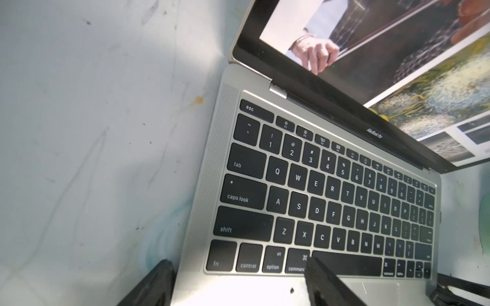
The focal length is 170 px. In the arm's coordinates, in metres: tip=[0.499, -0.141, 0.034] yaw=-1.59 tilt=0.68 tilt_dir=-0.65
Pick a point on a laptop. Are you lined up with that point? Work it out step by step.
Laptop: pixel (335, 140)
Where the gripper would land if lowered straight down: (233, 254)
Error right in the picture: about 0.095 m
Error up in the picture: about 0.072 m
Picture right, in the arm's axes = (cos(yaw), sin(yaw)) = (cos(-1.59), sin(-1.59)) = (-0.019, -1.000)
Picture up, in the arm's axes = (-sin(yaw), cos(yaw)) = (1.000, -0.019)
Move = error right * picture right + error up * picture up = 0.095 * (-0.019, -1.000) + 0.072 * (1.000, -0.019) = (0.070, -0.096) m
Goal = tip + move = (0.499, -0.141) + (0.070, -0.096) = (0.569, -0.237) m
Length of the move = sqrt(0.070^2 + (-0.096)^2) = 0.119 m
Lined up (within 0.02 m)? 0.119 >= 0.02, so no
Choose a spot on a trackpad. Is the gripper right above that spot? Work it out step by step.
Trackpad: pixel (376, 293)
Where the gripper would land if lowered straight down: (233, 254)
Error right in the picture: about 0.144 m
Error up in the picture: about -0.058 m
Picture right, in the arm's axes = (cos(yaw), sin(yaw)) = (cos(-1.59), sin(-1.59)) = (-0.019, -1.000)
Picture up, in the arm's axes = (-sin(yaw), cos(yaw)) = (1.000, -0.019)
Move = error right * picture right + error up * picture up = 0.144 * (-0.019, -1.000) + (-0.058) * (1.000, -0.019) = (-0.061, -0.143) m
Goal = tip + move = (0.499, -0.141) + (-0.061, -0.143) = (0.438, -0.284) m
Length of the move = sqrt((-0.061)^2 + (-0.143)^2) = 0.155 m
Lined up (within 0.02 m)? 0.155 >= 0.02, so no
